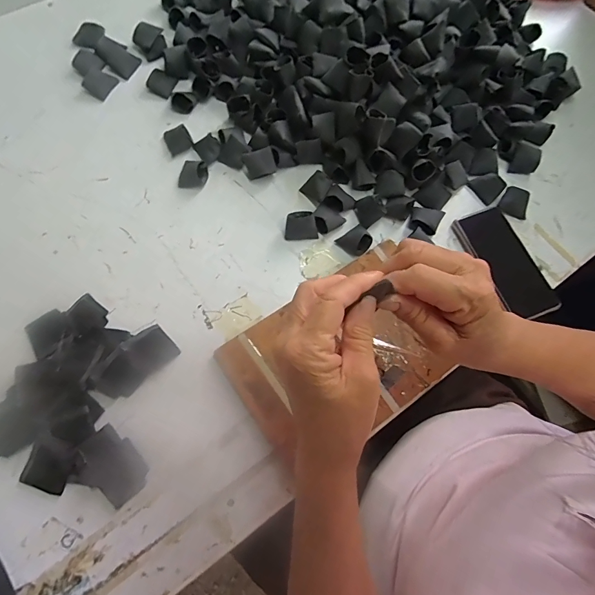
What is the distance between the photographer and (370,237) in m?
0.503

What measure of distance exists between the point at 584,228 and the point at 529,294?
15.7 centimetres

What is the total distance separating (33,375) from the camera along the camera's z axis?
1.389ft

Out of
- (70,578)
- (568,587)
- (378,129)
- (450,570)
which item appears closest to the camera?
(568,587)

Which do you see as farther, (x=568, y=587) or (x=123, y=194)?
(x=123, y=194)

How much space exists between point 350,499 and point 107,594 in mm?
313

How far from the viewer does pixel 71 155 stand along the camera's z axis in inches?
21.60

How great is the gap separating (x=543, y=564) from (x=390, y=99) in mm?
516

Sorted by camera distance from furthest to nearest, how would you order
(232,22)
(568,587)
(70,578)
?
(232,22)
(70,578)
(568,587)

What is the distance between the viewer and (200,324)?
470 mm

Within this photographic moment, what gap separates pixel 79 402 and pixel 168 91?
0.462 meters

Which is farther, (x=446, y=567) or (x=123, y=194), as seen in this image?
(x=123, y=194)

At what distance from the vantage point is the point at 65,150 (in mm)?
550

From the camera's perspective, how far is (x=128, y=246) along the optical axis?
501 mm

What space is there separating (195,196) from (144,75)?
0.237m

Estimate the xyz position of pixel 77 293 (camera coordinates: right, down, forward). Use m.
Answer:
(-0.276, -0.004, 0.474)

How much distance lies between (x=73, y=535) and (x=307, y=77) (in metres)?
0.634

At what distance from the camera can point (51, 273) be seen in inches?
18.87

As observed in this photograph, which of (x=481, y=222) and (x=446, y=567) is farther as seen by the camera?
(x=481, y=222)

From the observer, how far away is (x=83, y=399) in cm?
42.0

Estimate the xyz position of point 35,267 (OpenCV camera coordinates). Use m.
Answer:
(-0.334, -0.038, 0.479)

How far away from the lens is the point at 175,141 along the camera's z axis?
1.819 feet

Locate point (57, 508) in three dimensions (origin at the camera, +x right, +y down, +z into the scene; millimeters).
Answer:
(-254, 222, 397)
